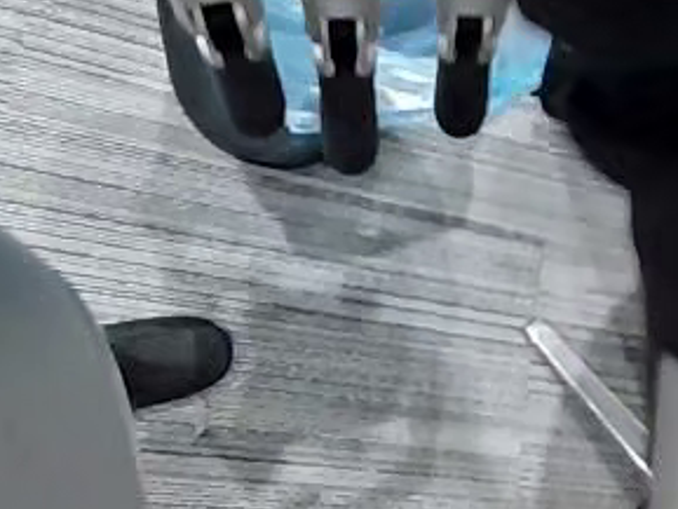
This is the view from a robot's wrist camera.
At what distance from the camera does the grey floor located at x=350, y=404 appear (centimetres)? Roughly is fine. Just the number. 60
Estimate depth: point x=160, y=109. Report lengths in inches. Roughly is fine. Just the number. 23
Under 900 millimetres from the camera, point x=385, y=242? yes
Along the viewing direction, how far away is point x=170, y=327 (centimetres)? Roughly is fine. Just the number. 56
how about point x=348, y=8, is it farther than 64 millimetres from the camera yes
